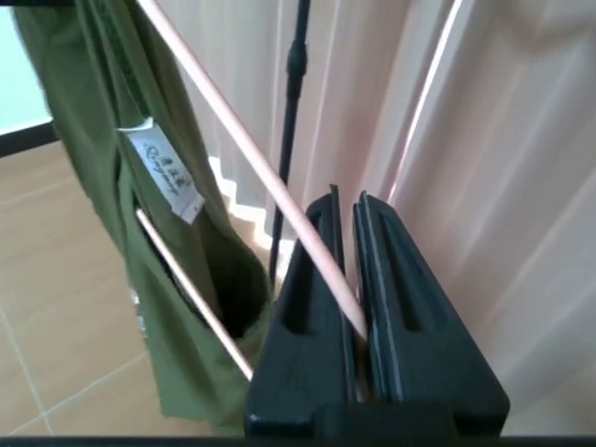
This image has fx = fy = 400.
what depth is the point at (x=416, y=123) at
[1] 0.743 m
[2] 0.179 m
[3] 0.364 m
[4] 1.515 m
1
How much distance separates the camera from the point at (x=217, y=60)?
[1] 1.084 m
[2] 0.630 m
1
distance camera the point at (x=41, y=140)
[1] 1.159 m
[2] 1.720 m
2
Need depth of the point at (x=88, y=319) from the camera.
[1] 1.200 m
[2] 0.490 m
[3] 1.879 m
[4] 0.767 m
1
is the point at (x=30, y=427) more distant from the lens than the point at (x=424, y=82)
[1] Yes
[2] No
1
At what distance from the camera does the point at (x=3, y=199) appear?
[1] 1.491 m
[2] 5.498 m
[3] 2.863 m
[4] 0.776 m
1
Distance, the point at (x=416, y=123) to the point at (x=3, y=199)?
[1] 1.489 m
[2] 3.267 m
[3] 7.164 m
1
